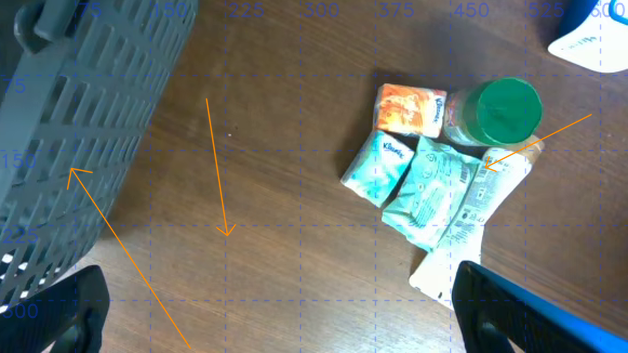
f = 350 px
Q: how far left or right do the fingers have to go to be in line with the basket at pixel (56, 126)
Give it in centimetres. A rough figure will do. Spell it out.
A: Left by thirteen centimetres.
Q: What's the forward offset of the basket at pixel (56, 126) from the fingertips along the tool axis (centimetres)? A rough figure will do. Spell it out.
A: Eleven centimetres.
